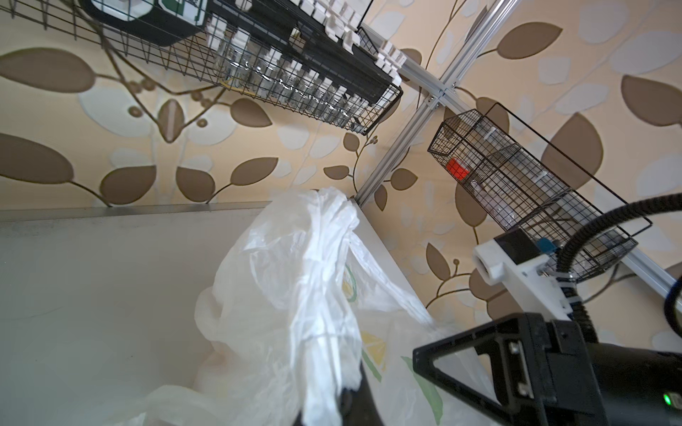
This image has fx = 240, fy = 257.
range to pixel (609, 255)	44.3 centimeters
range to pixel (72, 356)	28.9 centimeters
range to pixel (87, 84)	30.4 centimeters
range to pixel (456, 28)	54.7 centimeters
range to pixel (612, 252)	44.0 centimeters
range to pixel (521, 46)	54.3 centimeters
